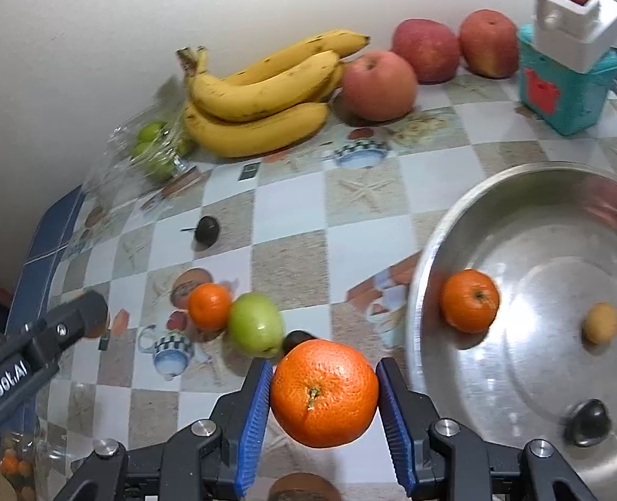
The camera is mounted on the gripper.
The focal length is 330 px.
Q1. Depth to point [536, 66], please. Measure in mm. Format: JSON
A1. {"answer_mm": 192}

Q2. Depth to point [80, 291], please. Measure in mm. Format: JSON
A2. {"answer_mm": 350}

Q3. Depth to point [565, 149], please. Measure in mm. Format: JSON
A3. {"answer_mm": 209}

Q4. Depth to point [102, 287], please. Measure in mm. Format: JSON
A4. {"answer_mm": 334}

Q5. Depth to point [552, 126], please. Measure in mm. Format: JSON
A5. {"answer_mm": 221}

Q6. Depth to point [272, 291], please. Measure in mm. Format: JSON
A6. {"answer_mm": 245}

